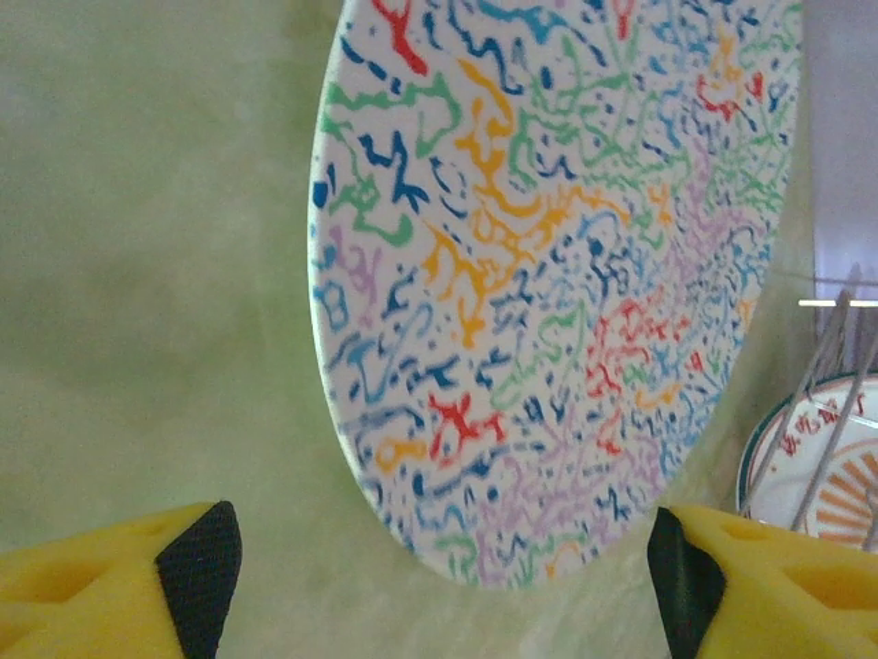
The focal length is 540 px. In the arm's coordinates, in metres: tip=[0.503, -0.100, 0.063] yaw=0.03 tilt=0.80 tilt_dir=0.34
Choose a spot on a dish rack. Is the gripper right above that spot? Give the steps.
Dish rack: pixel (833, 357)
Spot straight below the gripper: (356, 443)
Error right in the image ≈ 0.346 m
Error up in the image ≈ -0.058 m (measured in the arm's xy plane; from this camera angle, the point appears above the landing spot)
Image right, in the arm's axes = (cos(yaw), sin(yaw)) = (cos(0.03), sin(0.03)) = (1.000, 0.030)
Image up, in the arm's axes = (-sin(yaw), cos(yaw)) = (-0.030, 1.000)
Move = error right · image right + error up · image up = 0.346 · (1.000, 0.030) + (-0.058) · (-0.030, 1.000) = (0.348, -0.048) m
Target = tip + move = (0.503, -0.100) + (0.348, -0.048) = (0.851, -0.148) m
Distance to move = √(0.348² + (-0.048)²) = 0.351 m
Lined up (within 0.02 m)? 0.351 ≥ 0.02, so no
